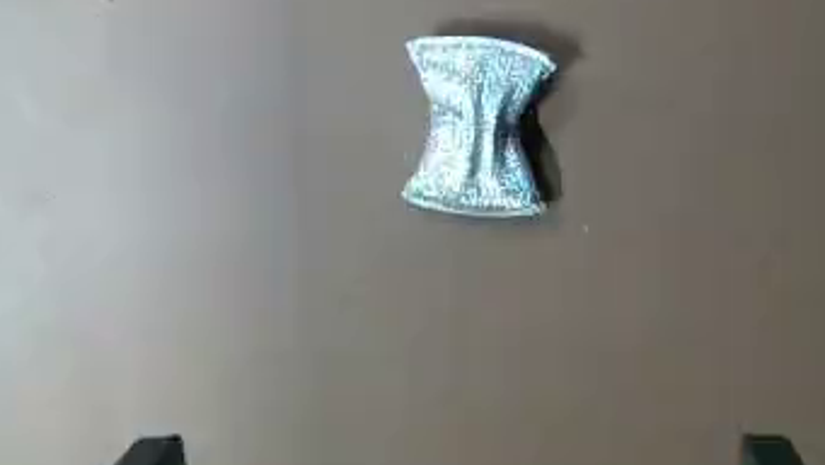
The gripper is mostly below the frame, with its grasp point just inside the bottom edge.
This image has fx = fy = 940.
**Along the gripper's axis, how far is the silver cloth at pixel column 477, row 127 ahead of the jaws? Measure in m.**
0.442 m

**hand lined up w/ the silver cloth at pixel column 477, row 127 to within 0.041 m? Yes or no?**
Yes

